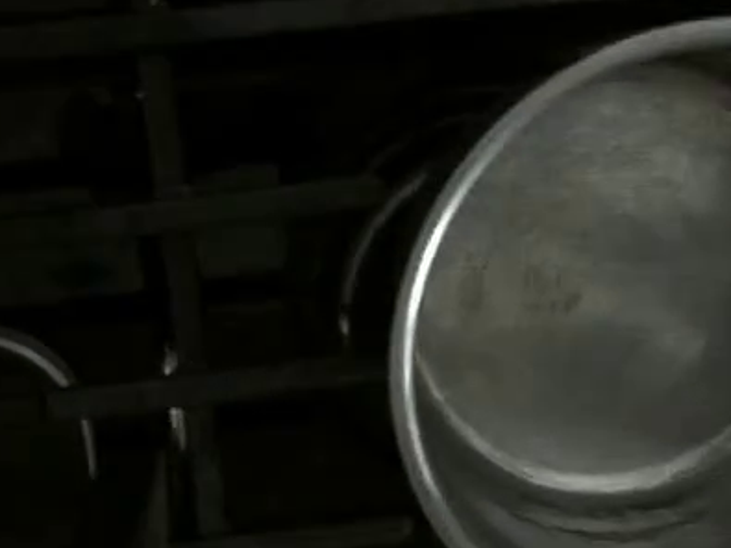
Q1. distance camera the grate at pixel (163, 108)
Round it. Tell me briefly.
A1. Looks like 37 cm.

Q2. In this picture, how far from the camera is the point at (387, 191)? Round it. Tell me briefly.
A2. 41 cm or so.

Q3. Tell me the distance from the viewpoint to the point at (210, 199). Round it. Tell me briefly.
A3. Close to 38 cm.

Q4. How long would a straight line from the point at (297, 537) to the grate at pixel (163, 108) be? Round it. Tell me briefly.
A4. About 13 cm, straight-line.

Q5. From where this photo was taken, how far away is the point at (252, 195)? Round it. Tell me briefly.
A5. About 38 cm from the camera.

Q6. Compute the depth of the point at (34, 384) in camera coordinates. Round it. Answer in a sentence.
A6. The point at (34, 384) sits about 42 cm away.

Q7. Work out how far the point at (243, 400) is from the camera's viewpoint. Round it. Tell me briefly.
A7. Maybe 39 cm.

